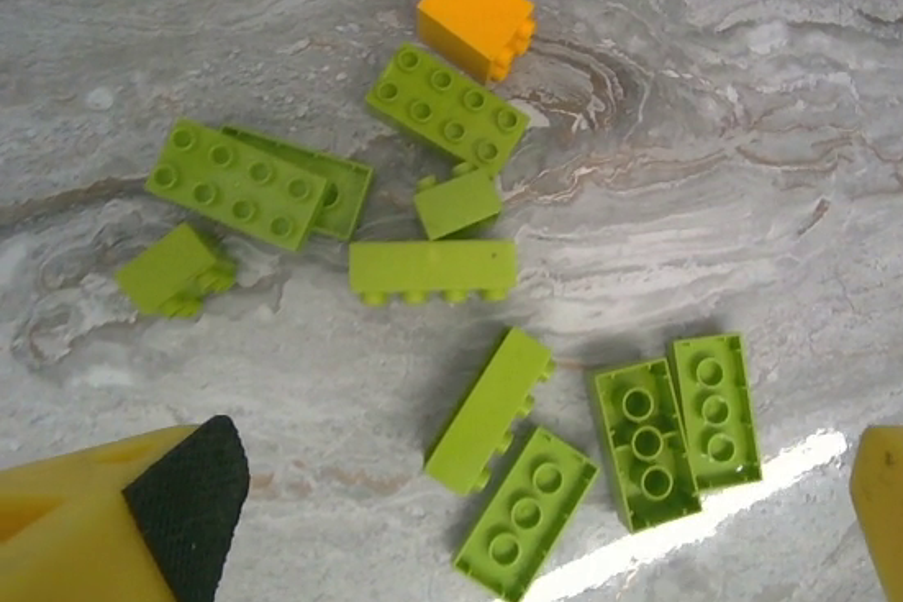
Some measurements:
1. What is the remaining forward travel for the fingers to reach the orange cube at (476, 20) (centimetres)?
Estimated 20.7 centimetres.
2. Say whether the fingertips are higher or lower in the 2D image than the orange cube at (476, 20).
The fingertips are lower in the 2D image.
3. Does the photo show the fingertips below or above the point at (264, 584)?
In the photo, the fingertips are above the point at (264, 584).
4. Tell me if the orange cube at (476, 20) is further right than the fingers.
Nope.
